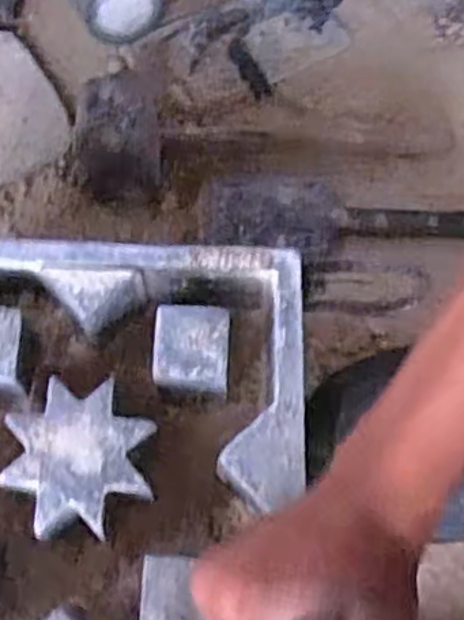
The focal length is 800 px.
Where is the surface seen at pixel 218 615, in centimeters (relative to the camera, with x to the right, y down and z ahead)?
(-0.6, 10.9, 29.8)

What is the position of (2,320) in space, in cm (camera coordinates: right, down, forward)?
(-12.2, 0.6, 41.8)

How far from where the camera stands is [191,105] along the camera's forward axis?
2.033 ft

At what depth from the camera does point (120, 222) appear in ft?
1.94

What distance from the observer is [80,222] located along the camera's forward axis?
58.5 centimetres

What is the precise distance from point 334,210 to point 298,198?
1.08 inches

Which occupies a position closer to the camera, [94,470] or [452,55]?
[94,470]

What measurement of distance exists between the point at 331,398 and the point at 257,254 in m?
0.11

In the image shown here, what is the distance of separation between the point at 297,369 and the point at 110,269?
0.11 m

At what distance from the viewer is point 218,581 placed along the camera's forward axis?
0.997ft

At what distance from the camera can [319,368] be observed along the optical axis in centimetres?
55.5

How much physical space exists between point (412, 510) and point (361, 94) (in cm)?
42.8

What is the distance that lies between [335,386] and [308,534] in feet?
0.61

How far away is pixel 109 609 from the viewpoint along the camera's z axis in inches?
16.51

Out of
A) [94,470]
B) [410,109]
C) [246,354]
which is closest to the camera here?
[94,470]

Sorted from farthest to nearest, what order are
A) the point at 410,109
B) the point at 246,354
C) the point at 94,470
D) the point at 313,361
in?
the point at 410,109
the point at 313,361
the point at 246,354
the point at 94,470

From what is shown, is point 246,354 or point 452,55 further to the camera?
point 452,55

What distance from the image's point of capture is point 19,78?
0.61 m

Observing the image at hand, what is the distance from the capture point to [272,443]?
40.6 cm

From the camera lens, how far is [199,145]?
1.931 ft

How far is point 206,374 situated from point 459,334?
0.14 m

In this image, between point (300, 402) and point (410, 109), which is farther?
point (410, 109)

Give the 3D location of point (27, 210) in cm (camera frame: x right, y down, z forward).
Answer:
(-15.2, -7.4, 58.4)
